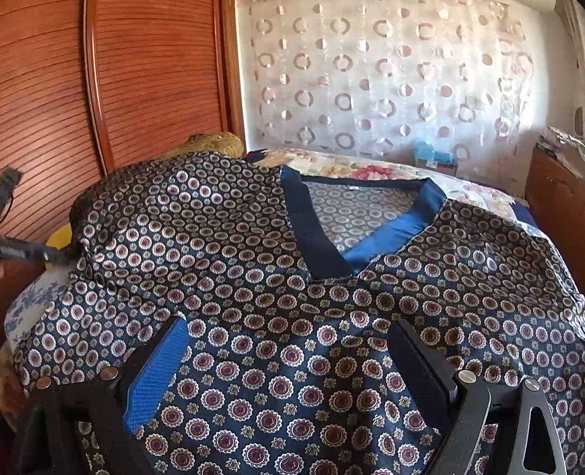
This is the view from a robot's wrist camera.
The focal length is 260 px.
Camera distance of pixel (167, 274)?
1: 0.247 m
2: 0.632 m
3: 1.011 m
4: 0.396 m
1

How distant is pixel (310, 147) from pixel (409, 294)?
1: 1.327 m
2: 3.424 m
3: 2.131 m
3

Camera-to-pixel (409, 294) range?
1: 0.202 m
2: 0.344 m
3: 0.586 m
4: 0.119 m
1

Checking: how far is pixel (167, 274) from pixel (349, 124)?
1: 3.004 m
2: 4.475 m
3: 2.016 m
3

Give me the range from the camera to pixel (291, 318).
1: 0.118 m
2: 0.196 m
2

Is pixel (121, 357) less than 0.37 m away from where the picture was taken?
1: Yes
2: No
1

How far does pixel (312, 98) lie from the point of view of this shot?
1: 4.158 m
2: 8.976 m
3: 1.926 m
3

